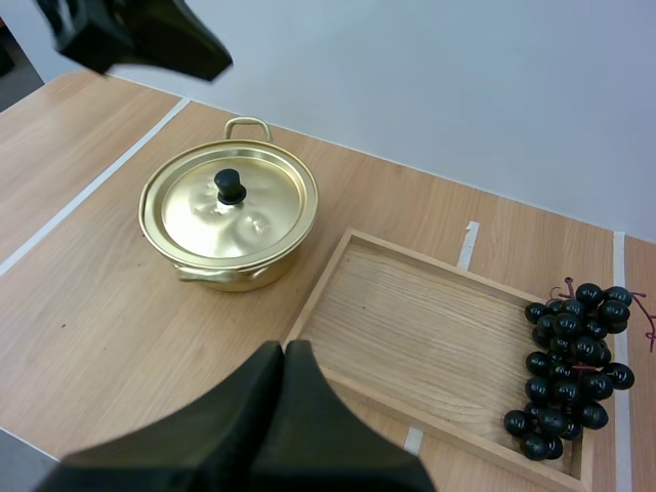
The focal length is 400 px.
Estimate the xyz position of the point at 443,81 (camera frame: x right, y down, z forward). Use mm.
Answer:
(119, -178, 421)

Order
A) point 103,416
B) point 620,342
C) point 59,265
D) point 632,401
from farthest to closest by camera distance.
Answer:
point 59,265
point 620,342
point 632,401
point 103,416

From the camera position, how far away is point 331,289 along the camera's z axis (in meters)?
0.406

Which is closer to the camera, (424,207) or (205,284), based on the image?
(205,284)

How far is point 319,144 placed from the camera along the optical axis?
0.551m

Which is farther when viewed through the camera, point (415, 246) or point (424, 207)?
point (424, 207)

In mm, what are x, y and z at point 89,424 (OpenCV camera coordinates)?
(-202, 147, 330)

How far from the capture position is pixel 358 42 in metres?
0.426

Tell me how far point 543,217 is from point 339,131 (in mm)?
279

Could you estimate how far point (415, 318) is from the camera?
1.279 feet

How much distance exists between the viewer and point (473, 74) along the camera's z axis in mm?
402

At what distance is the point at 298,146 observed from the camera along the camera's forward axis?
1.792 ft

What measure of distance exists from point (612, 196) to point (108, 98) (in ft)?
2.263

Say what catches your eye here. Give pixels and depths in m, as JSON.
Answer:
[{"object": "pot", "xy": [228, 251], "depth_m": 0.351}, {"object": "tray", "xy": [410, 328], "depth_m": 0.384}]

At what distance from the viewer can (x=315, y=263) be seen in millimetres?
434

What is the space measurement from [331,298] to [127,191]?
291 millimetres

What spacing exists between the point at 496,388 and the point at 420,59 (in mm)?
331

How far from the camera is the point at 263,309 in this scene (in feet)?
1.311
